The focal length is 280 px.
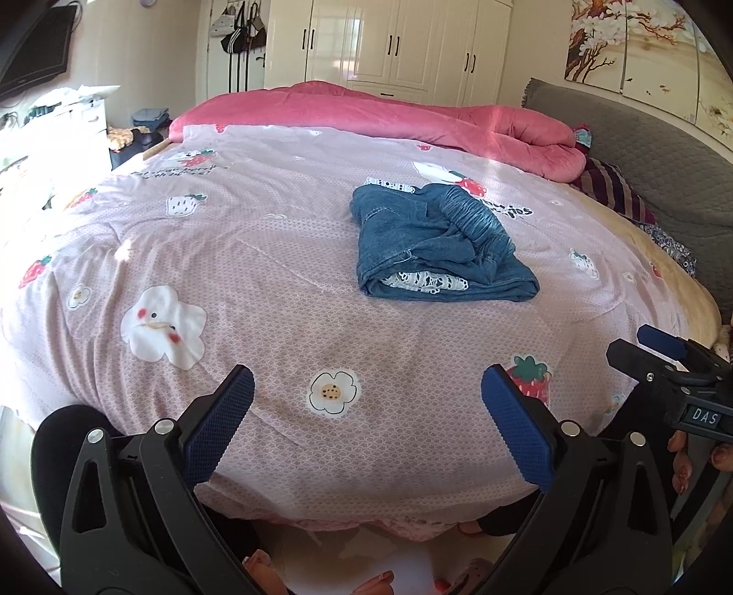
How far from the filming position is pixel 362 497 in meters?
0.165

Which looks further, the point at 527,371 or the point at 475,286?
the point at 475,286

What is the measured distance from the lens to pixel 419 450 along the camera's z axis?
6.42 inches

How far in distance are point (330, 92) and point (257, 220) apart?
4.749 feet

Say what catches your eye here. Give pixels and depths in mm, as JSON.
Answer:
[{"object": "blue denim pants", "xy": [439, 242], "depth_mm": 213}]

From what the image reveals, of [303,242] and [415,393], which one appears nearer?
[415,393]

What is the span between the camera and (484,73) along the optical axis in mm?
2069

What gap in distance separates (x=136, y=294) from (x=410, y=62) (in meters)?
2.934

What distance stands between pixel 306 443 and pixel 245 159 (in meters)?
0.536

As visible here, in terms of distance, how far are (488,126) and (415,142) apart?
22.35 inches

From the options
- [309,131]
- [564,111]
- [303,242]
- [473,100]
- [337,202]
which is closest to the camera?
[303,242]

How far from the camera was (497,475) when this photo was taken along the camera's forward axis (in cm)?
17.1

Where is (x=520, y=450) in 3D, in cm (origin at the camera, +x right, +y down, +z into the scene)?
(4.9, 5.0, 6.9)

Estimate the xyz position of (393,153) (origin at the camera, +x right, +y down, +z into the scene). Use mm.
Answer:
(63, -322, 596)

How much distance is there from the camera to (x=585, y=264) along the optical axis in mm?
336

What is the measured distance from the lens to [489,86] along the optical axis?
2175 mm

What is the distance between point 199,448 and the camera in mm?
61

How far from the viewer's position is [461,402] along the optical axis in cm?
18.0
